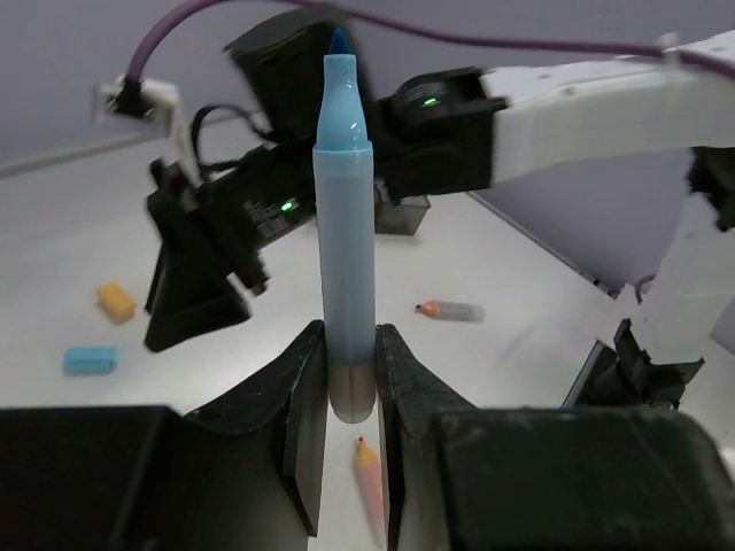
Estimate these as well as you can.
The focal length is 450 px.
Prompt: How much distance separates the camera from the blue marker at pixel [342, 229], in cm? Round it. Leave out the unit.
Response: 11

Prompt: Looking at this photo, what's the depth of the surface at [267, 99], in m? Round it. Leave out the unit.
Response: 0.25

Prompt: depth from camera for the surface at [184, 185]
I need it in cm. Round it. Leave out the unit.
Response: 26

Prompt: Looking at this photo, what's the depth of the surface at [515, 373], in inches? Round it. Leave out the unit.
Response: 23

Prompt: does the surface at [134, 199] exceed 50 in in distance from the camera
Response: No

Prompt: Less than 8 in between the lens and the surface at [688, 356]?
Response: No

